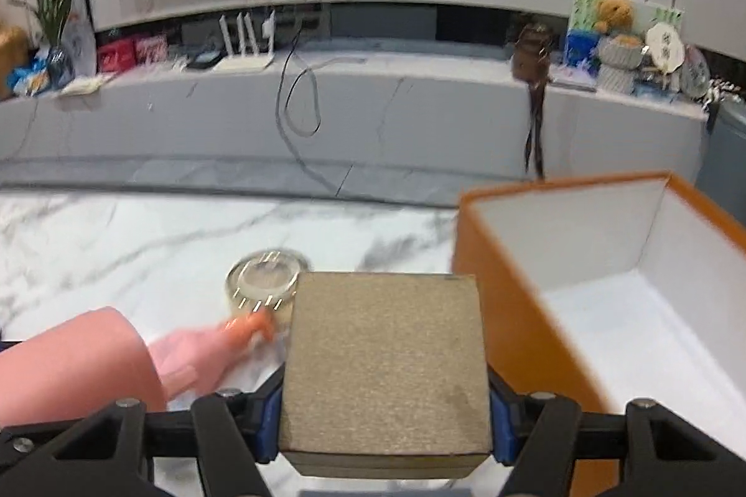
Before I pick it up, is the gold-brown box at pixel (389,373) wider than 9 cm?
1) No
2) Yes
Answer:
1
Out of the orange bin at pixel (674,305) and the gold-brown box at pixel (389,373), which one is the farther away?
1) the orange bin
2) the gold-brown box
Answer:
1
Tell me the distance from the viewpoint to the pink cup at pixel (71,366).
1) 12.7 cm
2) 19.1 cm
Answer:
1
